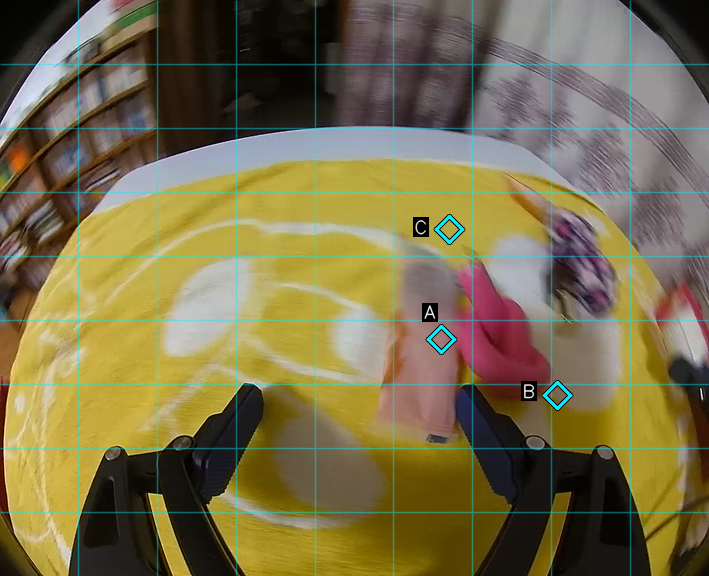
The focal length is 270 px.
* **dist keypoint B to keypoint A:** 0.080 metres
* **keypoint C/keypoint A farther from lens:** keypoint C
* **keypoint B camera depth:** 0.120 metres
